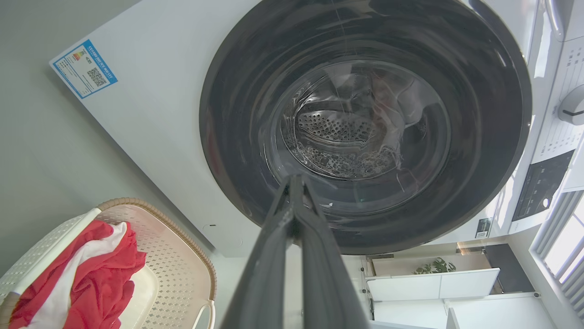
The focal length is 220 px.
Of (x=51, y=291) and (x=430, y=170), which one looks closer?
(x=51, y=291)

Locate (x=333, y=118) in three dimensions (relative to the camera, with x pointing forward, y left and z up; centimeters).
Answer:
(39.6, -7.4, 9.9)

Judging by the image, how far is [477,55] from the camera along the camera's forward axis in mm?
255

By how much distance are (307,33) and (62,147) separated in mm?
436

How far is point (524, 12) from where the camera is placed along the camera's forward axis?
23.4 centimetres

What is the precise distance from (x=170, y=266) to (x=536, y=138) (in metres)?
0.714

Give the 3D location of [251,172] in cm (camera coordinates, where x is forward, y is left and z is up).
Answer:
(41.7, 7.5, 0.5)

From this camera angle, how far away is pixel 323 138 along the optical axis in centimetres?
42.3

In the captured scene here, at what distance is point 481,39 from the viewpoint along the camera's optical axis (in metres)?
0.243

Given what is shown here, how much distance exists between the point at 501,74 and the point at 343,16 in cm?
20.3

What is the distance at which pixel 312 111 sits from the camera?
38.1 cm

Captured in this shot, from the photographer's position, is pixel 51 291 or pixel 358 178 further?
pixel 358 178

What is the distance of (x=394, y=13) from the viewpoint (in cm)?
24.6

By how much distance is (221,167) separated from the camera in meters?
0.415

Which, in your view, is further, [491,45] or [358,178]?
[358,178]

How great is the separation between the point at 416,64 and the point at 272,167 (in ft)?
0.900

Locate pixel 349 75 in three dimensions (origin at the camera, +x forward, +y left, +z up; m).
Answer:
(0.329, -0.085, 0.146)

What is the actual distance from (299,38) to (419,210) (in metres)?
0.363

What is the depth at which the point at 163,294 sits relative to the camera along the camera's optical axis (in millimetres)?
455

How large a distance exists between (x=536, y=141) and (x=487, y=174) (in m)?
0.113

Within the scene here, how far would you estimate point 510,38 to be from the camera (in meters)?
0.237
